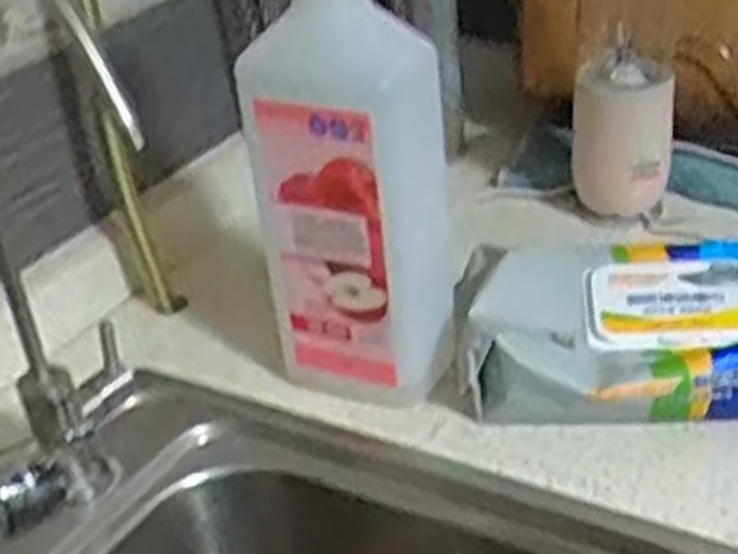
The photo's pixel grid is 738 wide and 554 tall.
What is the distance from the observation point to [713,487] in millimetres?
578

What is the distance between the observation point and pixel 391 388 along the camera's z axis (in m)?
0.67

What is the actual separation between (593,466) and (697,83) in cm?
38.7

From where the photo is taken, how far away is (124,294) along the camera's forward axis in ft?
2.59

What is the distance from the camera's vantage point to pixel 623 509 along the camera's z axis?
57.4cm

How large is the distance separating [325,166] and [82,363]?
209 mm

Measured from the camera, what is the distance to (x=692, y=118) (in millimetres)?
887

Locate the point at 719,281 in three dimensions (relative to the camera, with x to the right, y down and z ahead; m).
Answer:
(0.215, 0.002, 0.663)

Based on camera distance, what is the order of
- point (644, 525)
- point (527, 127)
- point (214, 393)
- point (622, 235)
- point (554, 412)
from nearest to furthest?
point (644, 525) → point (554, 412) → point (214, 393) → point (622, 235) → point (527, 127)

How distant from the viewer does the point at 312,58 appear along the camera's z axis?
0.58 metres

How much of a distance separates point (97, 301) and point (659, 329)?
15.00 inches

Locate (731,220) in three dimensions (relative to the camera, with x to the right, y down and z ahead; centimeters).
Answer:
(27.8, -4.5, 82.9)

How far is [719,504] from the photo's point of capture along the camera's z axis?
567 mm

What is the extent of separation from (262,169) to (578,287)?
0.20m

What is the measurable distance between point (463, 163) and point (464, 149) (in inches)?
0.86

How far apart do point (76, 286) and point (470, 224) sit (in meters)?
0.31

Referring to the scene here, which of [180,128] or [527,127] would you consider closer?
[180,128]

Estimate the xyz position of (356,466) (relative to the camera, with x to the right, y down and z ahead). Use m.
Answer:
(-0.007, 0.108, 0.631)

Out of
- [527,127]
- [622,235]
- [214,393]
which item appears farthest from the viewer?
[527,127]

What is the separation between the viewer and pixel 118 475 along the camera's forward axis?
0.65 meters

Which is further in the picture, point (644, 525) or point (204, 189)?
point (204, 189)

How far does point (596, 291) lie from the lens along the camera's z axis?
674mm

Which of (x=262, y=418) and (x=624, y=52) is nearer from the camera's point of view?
(x=262, y=418)
